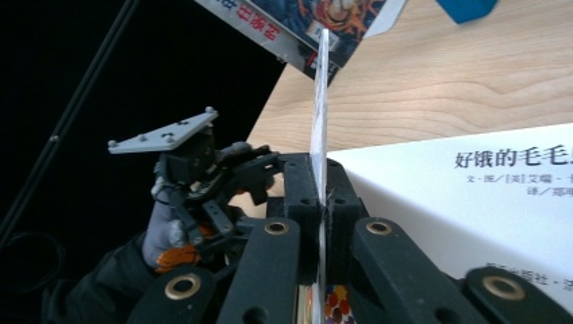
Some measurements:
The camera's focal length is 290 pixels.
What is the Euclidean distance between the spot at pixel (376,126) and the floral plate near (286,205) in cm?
I can't answer that: there isn't a floral plate in the photo.
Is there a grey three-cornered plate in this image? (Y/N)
Y
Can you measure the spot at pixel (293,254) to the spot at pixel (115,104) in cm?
Around 99.3 centimeters
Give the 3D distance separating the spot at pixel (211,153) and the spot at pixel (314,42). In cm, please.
Around 20.0 centimeters
